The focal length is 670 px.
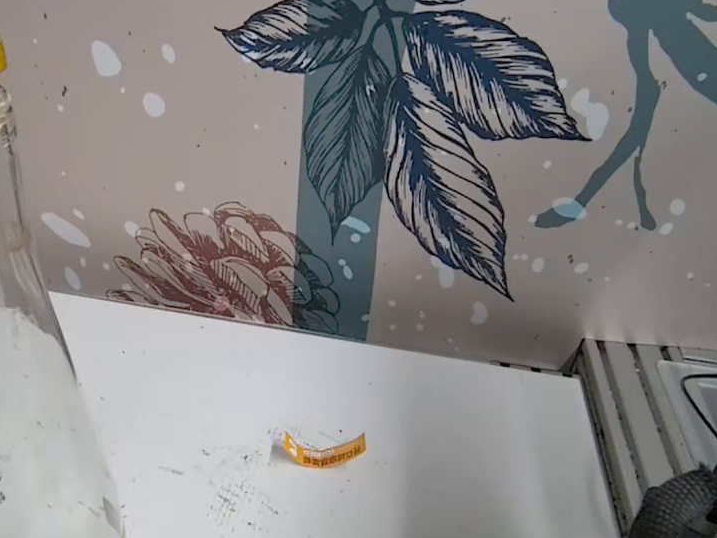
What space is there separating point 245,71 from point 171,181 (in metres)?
0.139

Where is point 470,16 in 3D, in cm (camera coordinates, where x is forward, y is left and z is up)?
(61.5, -8.3, 19.0)

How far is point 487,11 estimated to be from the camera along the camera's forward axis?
61.2cm

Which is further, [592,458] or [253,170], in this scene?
[253,170]

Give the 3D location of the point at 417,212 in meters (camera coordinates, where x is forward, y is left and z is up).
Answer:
(0.706, -0.050, 0.049)

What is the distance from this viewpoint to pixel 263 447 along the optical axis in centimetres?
55.5

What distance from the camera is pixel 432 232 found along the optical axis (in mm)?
714

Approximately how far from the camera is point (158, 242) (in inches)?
29.64

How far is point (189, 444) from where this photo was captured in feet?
1.789

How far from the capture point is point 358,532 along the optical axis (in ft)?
1.616

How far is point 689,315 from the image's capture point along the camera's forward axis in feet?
2.428

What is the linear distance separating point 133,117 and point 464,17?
12.76 inches

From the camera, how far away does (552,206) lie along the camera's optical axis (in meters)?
0.692

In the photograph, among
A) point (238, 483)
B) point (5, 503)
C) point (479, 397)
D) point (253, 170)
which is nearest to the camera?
point (5, 503)

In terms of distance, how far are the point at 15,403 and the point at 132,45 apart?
47.9 cm

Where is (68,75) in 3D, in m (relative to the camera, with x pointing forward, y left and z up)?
(0.675, 0.300, 0.186)

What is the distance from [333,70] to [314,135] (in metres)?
0.060

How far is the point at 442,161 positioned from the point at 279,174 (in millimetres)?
157

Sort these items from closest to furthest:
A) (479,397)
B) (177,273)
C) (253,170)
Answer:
(479,397) → (253,170) → (177,273)

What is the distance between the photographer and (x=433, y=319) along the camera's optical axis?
764 mm

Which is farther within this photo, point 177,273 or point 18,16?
point 177,273

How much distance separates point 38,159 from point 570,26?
21.10 inches

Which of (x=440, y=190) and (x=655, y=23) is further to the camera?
(x=440, y=190)
